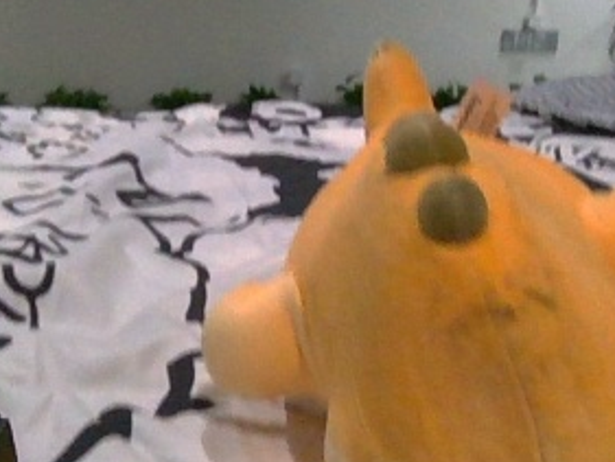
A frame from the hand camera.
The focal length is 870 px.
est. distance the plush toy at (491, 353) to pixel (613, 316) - 4 centimeters
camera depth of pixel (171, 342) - 44 centimeters
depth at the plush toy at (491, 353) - 20 centimeters
